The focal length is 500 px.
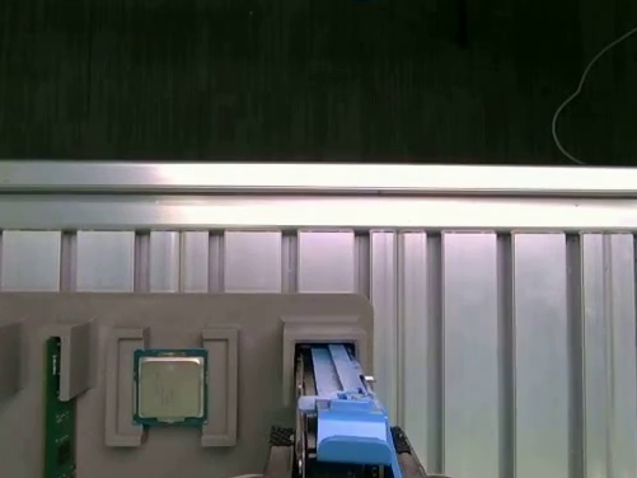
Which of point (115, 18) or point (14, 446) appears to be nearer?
point (14, 446)

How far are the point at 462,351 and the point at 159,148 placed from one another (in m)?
0.937

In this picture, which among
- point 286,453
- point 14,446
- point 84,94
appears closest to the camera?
point 286,453

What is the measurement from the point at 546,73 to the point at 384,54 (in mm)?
368

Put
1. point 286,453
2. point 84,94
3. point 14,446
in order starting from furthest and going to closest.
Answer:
point 84,94
point 14,446
point 286,453

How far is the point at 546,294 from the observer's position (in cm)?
27.8

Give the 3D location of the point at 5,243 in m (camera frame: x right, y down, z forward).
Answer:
(-0.167, 0.002, 0.265)

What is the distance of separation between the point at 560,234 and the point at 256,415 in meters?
0.192

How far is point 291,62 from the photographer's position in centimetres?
109.1

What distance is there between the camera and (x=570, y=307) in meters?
0.279

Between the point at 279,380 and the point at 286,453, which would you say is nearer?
the point at 286,453

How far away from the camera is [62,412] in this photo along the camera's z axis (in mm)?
243

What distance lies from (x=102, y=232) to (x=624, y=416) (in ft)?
0.994

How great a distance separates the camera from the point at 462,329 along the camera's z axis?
10.84 inches

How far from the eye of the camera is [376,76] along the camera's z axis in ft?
3.602

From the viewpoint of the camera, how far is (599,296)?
28.0 centimetres

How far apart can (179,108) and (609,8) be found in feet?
3.283

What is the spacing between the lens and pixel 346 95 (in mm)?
1094

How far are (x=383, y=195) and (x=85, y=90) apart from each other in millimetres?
1002

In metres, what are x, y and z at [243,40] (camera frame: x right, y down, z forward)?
(-0.164, -0.435, 1.088)

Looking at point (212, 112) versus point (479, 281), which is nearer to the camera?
point (479, 281)

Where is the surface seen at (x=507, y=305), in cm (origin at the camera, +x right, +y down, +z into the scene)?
(10.4, 3.7, 27.7)

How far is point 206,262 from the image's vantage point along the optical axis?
27.0cm
